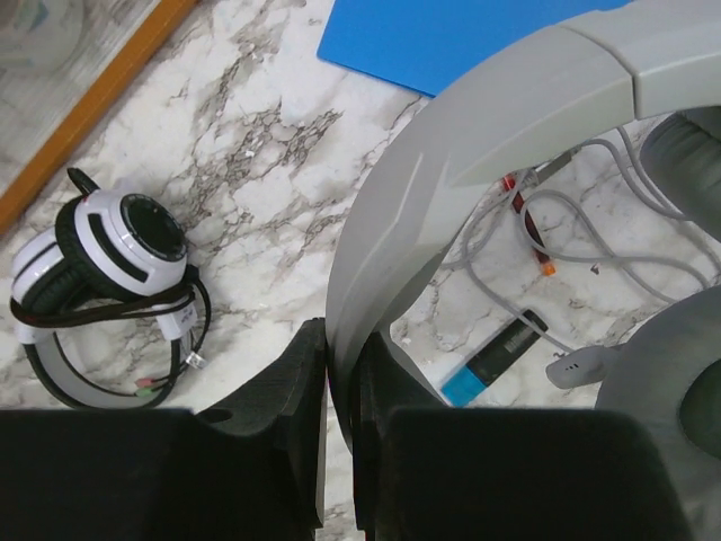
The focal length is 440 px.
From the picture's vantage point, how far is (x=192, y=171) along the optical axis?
414 mm

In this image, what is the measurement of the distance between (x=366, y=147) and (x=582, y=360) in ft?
0.848

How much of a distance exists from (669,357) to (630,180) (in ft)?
0.854

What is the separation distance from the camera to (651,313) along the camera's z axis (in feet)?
1.213

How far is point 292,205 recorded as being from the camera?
404 mm

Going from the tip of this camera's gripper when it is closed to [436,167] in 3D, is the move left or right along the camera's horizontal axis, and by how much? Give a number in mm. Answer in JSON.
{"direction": "right", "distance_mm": 22}

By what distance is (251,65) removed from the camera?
1.305ft

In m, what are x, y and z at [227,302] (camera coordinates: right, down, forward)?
(-0.131, 0.025, 0.422)

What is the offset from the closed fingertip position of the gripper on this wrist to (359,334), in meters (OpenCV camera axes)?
(0.006, -0.004, -0.039)

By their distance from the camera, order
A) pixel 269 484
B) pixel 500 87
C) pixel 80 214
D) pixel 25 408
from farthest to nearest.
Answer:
pixel 25 408
pixel 80 214
pixel 500 87
pixel 269 484

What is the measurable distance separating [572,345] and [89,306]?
41.2cm

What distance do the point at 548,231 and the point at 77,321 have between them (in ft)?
1.305

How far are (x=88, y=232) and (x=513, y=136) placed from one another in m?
0.336

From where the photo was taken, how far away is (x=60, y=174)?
1.416ft

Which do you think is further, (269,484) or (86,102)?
(86,102)

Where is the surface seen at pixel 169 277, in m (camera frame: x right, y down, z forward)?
(-0.162, 0.002, 0.365)

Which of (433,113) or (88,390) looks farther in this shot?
(88,390)

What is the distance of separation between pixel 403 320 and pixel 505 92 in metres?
0.318

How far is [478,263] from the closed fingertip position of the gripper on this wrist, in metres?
0.261

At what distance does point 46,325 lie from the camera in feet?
1.156

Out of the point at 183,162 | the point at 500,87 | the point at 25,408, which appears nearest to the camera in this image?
the point at 500,87

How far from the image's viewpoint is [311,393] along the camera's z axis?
8.9 cm

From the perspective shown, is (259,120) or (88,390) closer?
(259,120)

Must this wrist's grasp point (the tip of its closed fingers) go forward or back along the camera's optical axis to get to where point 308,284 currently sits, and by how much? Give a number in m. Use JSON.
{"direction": "forward", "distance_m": 0.259}

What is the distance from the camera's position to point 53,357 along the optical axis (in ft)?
1.363

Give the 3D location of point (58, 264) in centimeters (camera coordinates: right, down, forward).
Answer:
(-23.3, -0.9, 33.2)

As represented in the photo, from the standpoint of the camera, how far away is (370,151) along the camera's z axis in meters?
0.389
